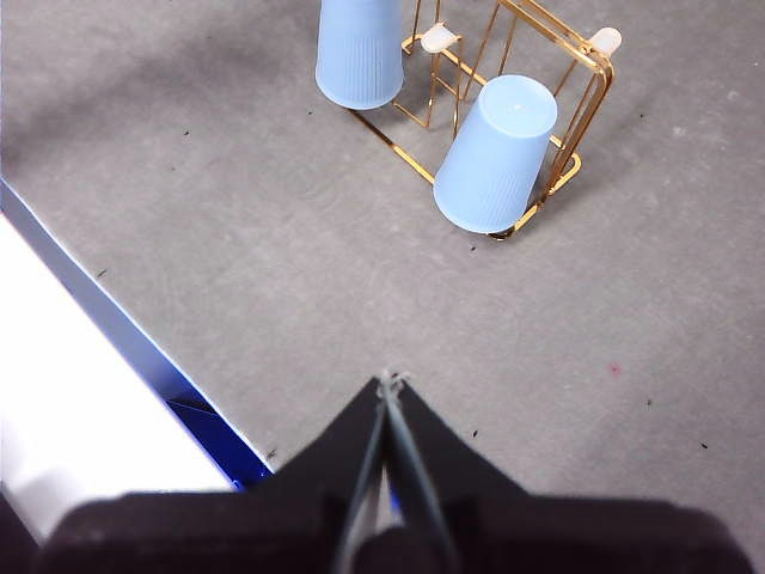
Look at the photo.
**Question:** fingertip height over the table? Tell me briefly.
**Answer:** The drop is 31.8 cm.

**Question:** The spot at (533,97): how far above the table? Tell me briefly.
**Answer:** It's 14.7 cm up.

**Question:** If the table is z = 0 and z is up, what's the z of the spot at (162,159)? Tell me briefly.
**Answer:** It's 0.0 cm up.

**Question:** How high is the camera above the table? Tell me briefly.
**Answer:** The camera is at 44.3 cm.

